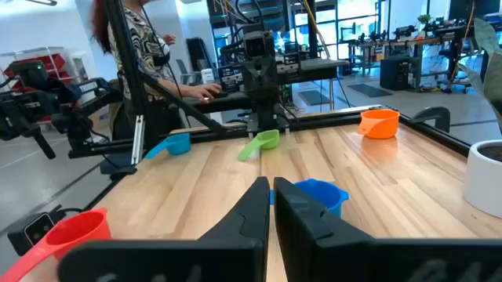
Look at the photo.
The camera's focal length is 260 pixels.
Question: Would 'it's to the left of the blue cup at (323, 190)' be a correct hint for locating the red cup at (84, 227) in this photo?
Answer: yes

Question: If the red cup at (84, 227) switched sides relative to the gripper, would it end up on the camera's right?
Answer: yes

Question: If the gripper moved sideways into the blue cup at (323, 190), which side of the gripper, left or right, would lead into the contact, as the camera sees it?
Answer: right

